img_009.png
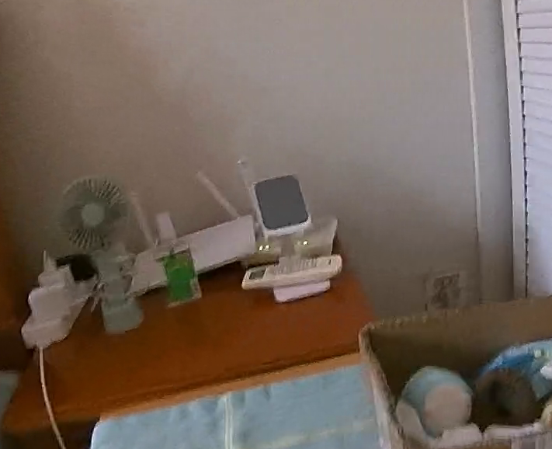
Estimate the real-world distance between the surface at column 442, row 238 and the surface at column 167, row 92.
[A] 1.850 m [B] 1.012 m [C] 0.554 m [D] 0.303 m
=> [C]
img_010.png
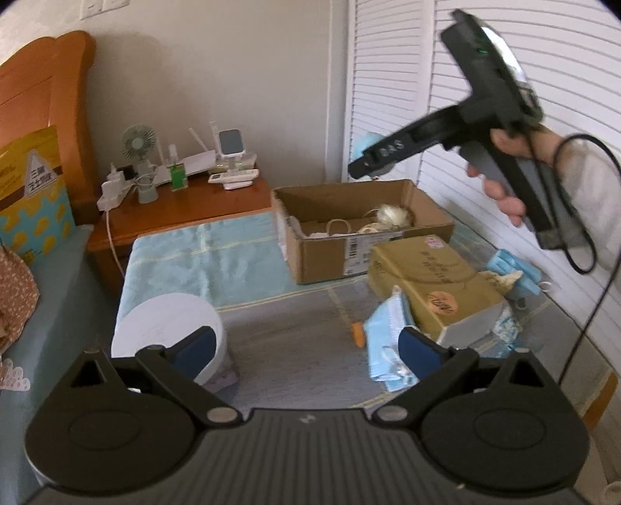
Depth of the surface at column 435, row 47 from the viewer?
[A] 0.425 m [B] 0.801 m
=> [A]
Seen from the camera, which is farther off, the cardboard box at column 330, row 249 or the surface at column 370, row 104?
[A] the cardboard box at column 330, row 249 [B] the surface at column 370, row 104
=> [B]
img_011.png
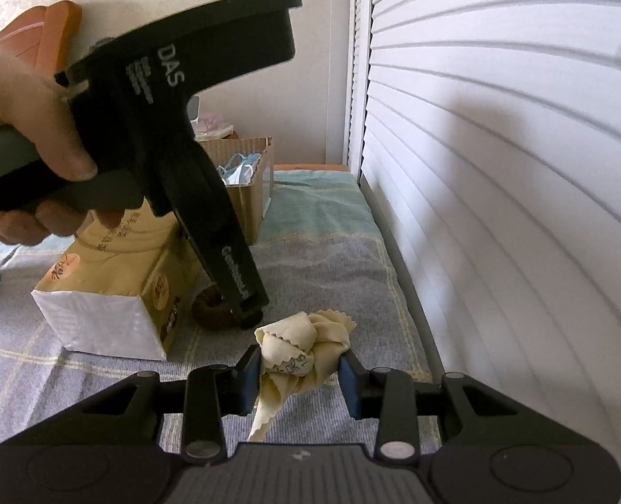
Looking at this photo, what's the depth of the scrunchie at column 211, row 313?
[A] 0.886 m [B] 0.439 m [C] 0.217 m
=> [C]
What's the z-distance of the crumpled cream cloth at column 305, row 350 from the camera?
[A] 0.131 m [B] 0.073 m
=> [A]
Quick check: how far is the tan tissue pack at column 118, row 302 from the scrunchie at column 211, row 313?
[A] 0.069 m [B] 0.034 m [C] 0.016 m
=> [A]
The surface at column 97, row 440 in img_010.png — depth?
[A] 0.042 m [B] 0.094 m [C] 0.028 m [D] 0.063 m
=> [A]
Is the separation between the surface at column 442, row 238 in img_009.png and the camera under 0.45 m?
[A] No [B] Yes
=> [A]
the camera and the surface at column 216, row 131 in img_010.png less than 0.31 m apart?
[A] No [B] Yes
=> [A]
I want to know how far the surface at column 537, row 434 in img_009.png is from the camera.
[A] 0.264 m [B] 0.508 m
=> [A]
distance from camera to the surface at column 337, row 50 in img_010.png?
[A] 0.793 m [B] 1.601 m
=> [A]
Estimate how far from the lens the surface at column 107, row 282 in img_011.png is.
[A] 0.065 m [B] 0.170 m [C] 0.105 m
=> [B]
